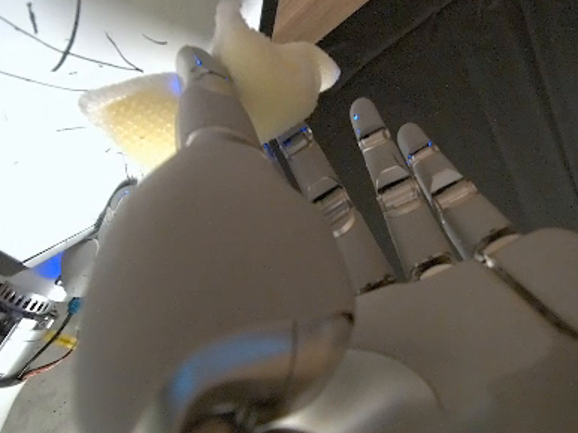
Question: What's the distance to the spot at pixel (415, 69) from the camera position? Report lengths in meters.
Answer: 0.551 m

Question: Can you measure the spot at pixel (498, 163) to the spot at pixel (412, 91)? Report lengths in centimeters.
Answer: 18.6 cm

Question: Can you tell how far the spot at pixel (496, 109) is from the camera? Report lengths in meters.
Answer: 0.480 m

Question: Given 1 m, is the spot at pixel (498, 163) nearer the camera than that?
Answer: yes

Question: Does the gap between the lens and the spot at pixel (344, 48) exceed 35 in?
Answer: no

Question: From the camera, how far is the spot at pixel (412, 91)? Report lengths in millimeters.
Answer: 568 mm

